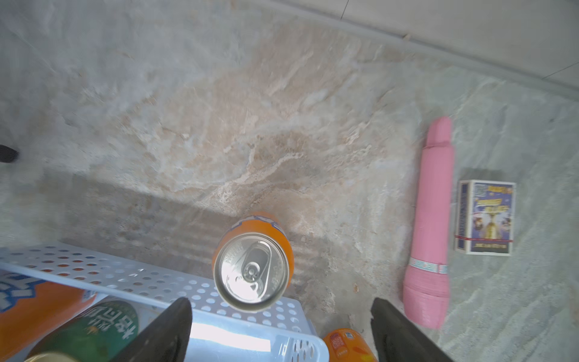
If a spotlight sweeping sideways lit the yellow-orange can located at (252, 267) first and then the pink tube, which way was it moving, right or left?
right
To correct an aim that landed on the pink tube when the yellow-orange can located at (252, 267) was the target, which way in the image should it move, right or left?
left
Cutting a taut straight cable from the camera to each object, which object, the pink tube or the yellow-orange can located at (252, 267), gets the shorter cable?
the yellow-orange can
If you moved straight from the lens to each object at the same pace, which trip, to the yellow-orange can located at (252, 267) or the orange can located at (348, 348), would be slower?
the orange can
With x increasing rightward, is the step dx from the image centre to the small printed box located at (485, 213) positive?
yes
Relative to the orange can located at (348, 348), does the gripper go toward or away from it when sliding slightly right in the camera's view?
toward
